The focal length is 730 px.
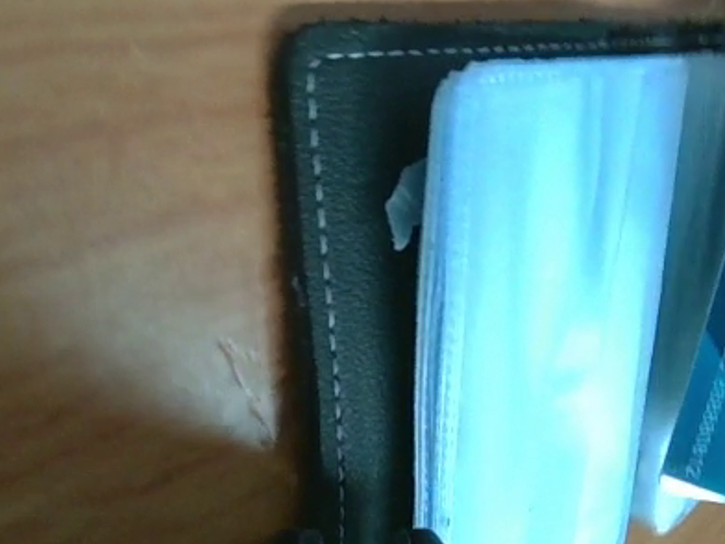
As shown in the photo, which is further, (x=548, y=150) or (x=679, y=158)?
(x=679, y=158)

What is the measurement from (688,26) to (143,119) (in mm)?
107

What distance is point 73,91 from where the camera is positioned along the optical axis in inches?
2.50

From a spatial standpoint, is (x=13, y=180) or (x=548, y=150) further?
(x=548, y=150)

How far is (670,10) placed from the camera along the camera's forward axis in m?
0.132

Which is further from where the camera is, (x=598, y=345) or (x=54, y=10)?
(x=598, y=345)

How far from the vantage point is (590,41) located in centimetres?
11.3

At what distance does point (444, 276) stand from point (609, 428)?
0.210 feet

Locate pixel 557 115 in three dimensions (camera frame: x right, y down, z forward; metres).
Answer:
(0.027, -0.021, 0.101)

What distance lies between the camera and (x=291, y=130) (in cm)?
7.9

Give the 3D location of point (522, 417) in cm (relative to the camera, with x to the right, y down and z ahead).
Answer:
(2.4, 2.2, 10.9)

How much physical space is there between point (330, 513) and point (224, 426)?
0.021 m

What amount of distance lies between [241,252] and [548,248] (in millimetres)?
47

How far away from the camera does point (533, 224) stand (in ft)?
0.330

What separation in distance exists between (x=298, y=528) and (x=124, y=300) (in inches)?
1.47

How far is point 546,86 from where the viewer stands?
3.88 inches

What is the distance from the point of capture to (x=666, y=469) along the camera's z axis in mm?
135

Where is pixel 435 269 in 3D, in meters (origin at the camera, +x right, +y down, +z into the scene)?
(0.009, 0.000, 0.088)

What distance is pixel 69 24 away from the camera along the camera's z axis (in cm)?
6.2

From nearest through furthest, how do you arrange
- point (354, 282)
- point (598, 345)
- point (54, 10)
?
point (54, 10), point (354, 282), point (598, 345)

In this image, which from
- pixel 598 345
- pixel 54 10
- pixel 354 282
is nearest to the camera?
pixel 54 10

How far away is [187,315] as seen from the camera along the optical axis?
0.250 feet

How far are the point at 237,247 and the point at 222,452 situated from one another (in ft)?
0.079
